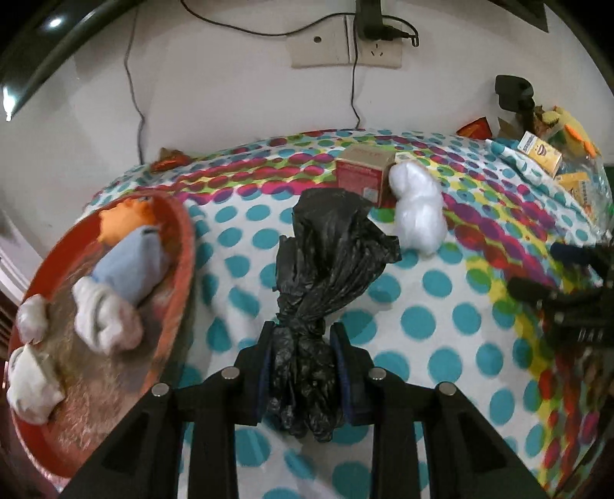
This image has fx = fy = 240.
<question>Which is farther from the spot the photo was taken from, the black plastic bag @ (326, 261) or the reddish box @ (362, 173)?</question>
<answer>The reddish box.</answer>
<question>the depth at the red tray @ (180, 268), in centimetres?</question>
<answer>Approximately 13.4 cm.</answer>
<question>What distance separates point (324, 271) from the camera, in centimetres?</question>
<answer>Approximately 9.8 cm.</answer>
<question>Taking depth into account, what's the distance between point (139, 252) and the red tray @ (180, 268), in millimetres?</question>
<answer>Approximately 54 mm.</answer>
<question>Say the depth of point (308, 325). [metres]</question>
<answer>Approximately 0.099 m.</answer>
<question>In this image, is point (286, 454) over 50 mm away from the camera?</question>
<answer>Yep.</answer>
